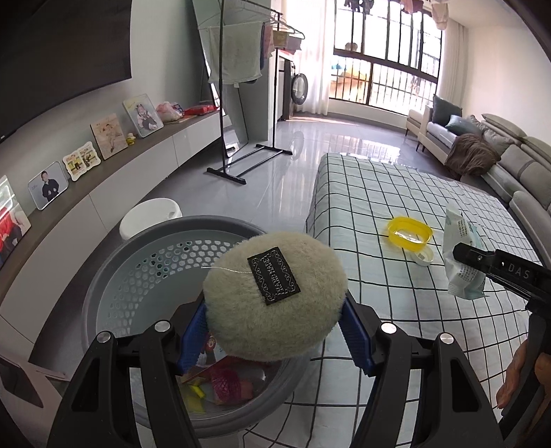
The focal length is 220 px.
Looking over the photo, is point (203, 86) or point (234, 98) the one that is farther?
point (234, 98)

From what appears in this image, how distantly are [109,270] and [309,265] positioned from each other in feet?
0.84

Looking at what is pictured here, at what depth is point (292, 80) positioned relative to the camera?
2.33 m

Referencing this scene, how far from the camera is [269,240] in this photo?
0.11m

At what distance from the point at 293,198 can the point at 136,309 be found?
1014 mm

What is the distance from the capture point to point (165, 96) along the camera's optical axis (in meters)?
1.09

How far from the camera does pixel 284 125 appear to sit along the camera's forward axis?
95.41 inches

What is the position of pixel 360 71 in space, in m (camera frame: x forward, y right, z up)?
(2.587, 1.340, 2.437)

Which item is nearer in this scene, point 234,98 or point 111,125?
point 111,125

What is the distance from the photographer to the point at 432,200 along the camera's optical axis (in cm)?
39.3

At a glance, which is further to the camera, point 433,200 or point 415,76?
point 415,76

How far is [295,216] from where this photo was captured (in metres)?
1.06

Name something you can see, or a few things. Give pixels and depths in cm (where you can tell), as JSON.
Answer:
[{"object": "yellow oval plastic ring", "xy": [410, 234]}, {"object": "black woven label", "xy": [274, 276], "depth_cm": 9.1}, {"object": "checked bedsheet", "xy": [380, 192], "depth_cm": 40.0}, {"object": "small white round lid", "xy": [423, 257], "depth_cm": 25.8}, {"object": "grey perforated laundry basket", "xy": [111, 276], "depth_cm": 21.1}]

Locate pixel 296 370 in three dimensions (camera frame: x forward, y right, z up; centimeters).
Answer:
(14.1, 1.6, -11.7)

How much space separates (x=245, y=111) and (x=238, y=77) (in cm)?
74.8

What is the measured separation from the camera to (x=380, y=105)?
284.7 cm

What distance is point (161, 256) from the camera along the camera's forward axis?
0.28 meters

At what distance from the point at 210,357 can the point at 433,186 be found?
0.63 metres
